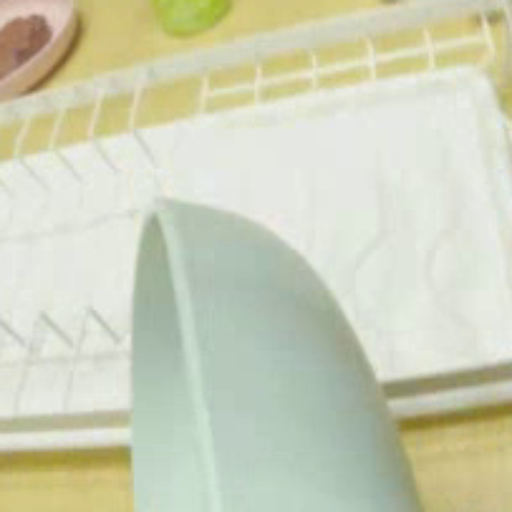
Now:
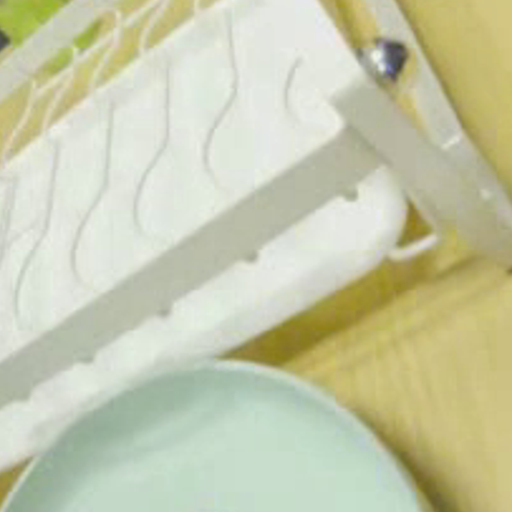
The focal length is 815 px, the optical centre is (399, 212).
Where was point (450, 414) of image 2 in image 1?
out of view
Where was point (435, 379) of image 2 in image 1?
out of view
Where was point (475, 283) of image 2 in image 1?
out of view
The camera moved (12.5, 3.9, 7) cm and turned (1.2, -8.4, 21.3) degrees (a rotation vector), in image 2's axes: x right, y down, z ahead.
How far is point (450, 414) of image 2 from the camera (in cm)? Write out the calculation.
Match in image 1: out of view, so can't triangulate
Depth ≈ 19.5 cm
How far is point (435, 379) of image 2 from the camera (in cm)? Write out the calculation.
Match in image 1: out of view, so can't triangulate
Depth ≈ 20.3 cm
